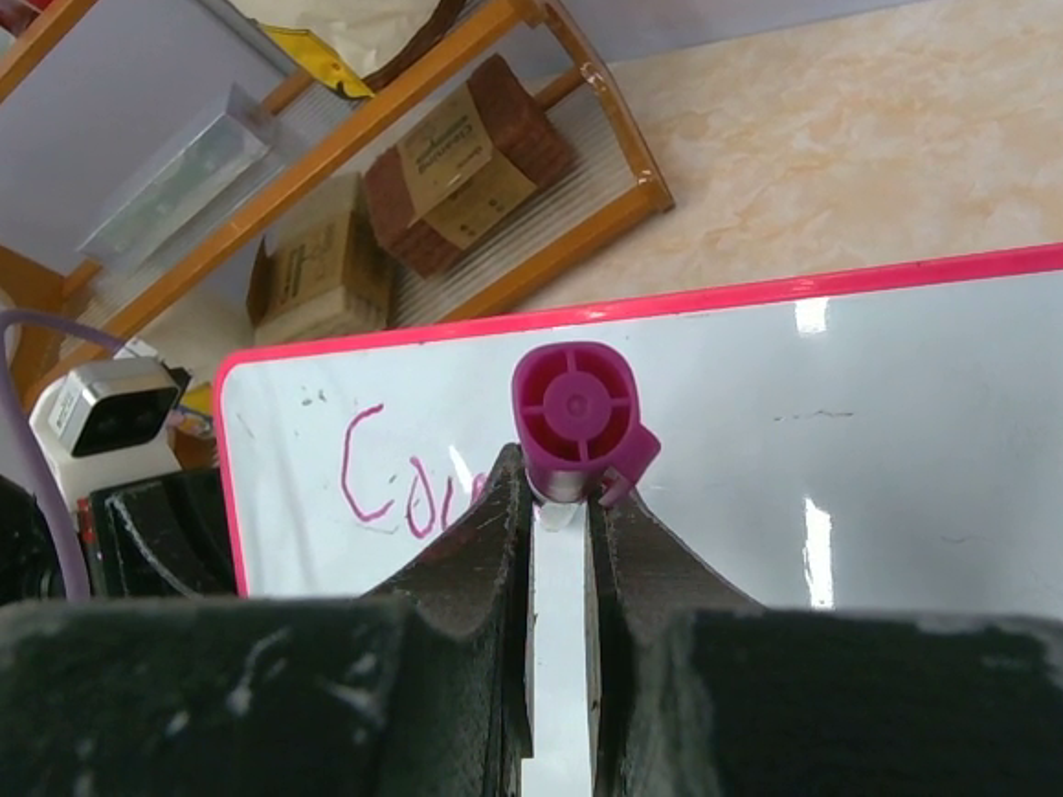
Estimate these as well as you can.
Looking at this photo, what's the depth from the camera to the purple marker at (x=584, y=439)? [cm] 9.4 centimetres
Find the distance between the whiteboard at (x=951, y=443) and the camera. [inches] 6.4 inches
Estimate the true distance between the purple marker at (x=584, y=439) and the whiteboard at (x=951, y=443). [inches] 4.3 inches
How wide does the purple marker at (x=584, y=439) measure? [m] 0.016 metres
